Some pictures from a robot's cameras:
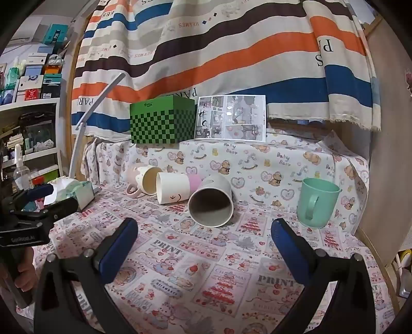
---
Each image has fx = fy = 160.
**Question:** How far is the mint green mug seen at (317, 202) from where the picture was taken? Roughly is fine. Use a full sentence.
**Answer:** The camera sees the mint green mug seen at (317, 202) at a depth of 23 cm.

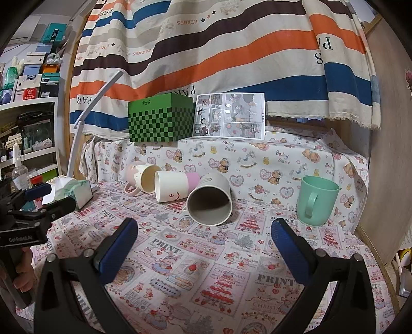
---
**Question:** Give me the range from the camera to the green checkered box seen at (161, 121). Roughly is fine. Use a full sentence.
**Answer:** The camera sees the green checkered box seen at (161, 121) at a depth of 40 cm.

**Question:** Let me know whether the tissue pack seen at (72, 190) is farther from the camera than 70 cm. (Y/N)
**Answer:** N

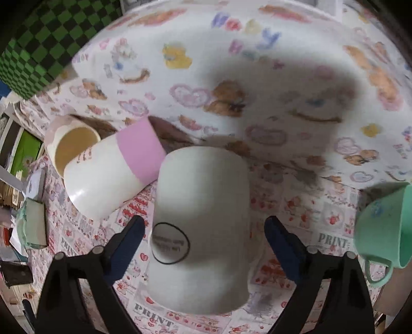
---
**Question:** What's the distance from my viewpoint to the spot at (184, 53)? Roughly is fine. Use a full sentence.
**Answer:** From the viewpoint of this photo, the spot at (184, 53) is 7 cm away.

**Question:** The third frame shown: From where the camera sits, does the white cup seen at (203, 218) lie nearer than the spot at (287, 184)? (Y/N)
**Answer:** Y

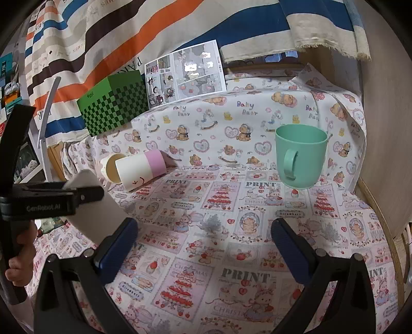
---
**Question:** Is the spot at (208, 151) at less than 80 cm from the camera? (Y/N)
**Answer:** Y

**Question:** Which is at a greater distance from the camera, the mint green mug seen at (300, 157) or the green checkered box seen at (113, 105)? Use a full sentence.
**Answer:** Between the mint green mug seen at (300, 157) and the green checkered box seen at (113, 105), the greater distance from the camera belongs to the green checkered box.

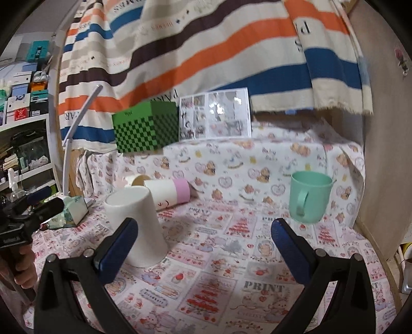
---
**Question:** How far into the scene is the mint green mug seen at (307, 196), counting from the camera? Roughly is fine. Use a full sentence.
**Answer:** The photo places the mint green mug seen at (307, 196) at a depth of 23 cm.

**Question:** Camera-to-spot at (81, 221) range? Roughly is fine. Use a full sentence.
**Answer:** From where the picture was taken, the spot at (81, 221) is about 32 cm away.

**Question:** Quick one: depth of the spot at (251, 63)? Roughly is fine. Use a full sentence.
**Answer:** From the viewpoint of this photo, the spot at (251, 63) is 33 cm away.

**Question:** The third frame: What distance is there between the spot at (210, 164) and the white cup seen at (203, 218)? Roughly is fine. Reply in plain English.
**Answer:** Straight-line distance, the spot at (210, 164) to the white cup seen at (203, 218): 3 cm.

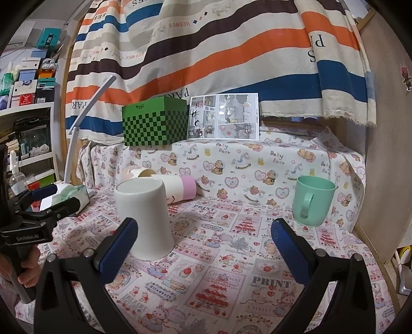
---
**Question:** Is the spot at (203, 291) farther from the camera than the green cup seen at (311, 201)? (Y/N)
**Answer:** N

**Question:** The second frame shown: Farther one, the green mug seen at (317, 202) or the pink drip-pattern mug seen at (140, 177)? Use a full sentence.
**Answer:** Of the green mug seen at (317, 202) and the pink drip-pattern mug seen at (140, 177), the one with the larger depth is the pink drip-pattern mug.

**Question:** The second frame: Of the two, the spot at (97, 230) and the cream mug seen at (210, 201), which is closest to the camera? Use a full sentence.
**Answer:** Looking at the spot at (97, 230) and the cream mug seen at (210, 201), what sits nearer the lens is the spot at (97, 230).

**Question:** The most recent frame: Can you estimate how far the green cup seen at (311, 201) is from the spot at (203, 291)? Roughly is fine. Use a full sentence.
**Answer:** In the real scene, the spot at (203, 291) and the green cup seen at (311, 201) are separated by 23 cm, point to point.

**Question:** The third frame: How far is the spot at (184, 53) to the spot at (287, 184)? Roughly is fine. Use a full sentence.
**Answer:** Measured point to point, the spot at (184, 53) and the spot at (287, 184) are 16 cm apart.

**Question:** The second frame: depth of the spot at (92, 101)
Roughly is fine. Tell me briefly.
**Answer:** The spot at (92, 101) sits 34 cm from the camera.

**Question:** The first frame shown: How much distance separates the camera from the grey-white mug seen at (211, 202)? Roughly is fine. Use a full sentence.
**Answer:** The camera is separated from the grey-white mug seen at (211, 202) by 37 cm.

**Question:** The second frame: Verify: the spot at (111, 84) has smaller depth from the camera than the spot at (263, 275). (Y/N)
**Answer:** N

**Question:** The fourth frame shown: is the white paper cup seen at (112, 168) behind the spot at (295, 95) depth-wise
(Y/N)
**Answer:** Y

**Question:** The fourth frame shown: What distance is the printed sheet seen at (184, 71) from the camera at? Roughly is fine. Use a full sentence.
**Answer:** The range from the camera to the printed sheet seen at (184, 71) is 35 cm.

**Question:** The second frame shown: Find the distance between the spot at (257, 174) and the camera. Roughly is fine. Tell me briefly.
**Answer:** The spot at (257, 174) sits 37 cm from the camera.

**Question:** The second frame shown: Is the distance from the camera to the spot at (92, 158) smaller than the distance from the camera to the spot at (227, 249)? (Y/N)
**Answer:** N

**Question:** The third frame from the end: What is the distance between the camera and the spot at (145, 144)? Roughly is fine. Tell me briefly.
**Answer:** The spot at (145, 144) sits 38 cm from the camera.

